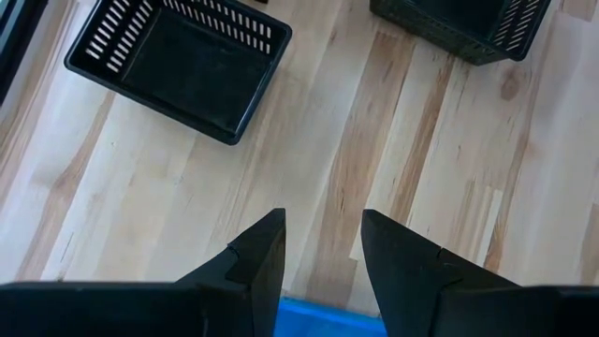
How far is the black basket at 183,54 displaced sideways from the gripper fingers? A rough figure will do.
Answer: Close to 13 centimetres to the left.
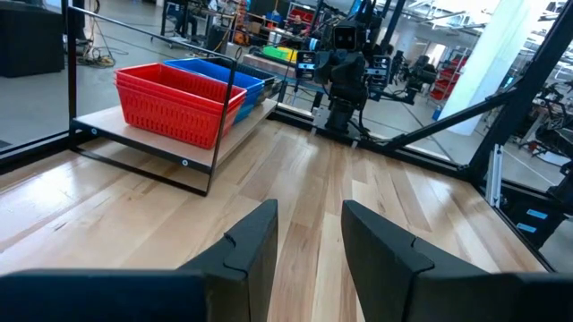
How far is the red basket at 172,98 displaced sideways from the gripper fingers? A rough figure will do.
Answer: Close to 16 centimetres to the left.
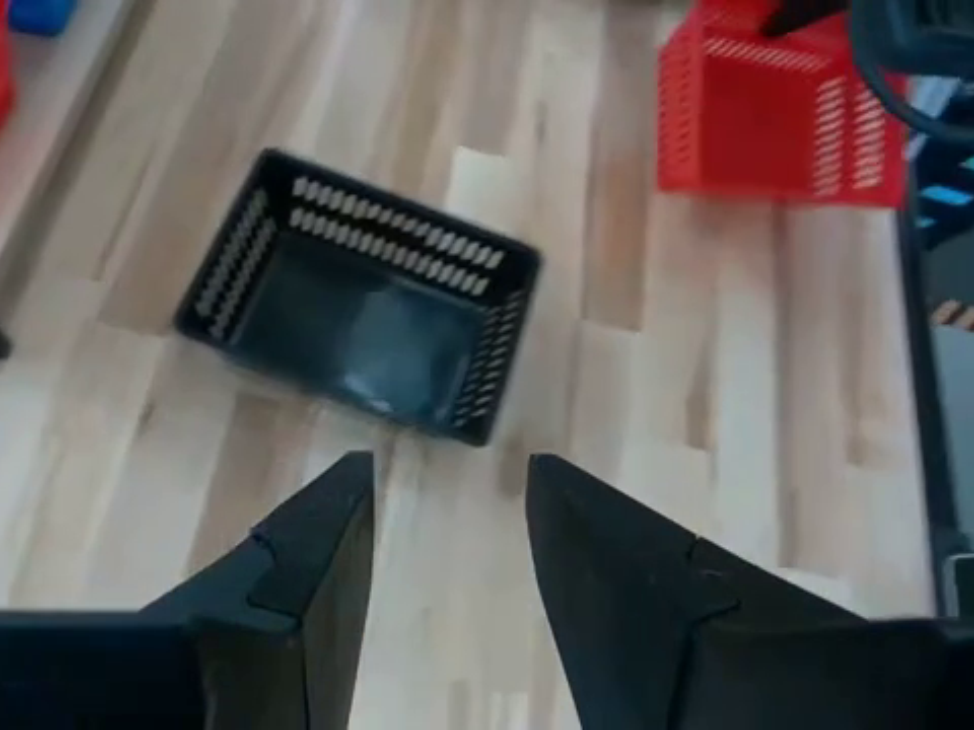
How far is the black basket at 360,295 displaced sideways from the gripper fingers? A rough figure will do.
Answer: Close to 4 centimetres to the left.
